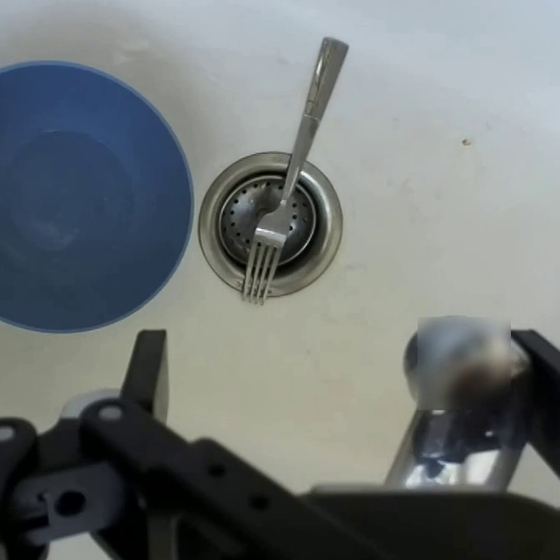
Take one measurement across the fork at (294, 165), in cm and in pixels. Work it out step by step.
True size: about 20.5 cm
Opposite edges: (248, 300), (338, 41)
Apparent size = sqrt((338 - 248)^2 + (300 - 41)^2) = 274 px
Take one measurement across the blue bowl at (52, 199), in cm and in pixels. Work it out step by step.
True size: about 16.9 cm
Opposite edges: (27, 328), (83, 67)
Apparent size = sqrt((83 - 27)^2 + (328 - 67)^2) = 267 px
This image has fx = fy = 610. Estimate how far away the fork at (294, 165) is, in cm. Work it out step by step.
Depth = focal length * true size / apparent size = 610 * 20.5 / 274 = 45.6 cm
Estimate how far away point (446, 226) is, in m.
0.484
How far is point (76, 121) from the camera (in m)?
0.430
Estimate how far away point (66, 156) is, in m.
0.440
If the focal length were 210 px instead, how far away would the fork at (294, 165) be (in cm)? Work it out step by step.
Depth = focal length * true size / apparent size = 210 * 20.5 / 274 = 15.7 cm
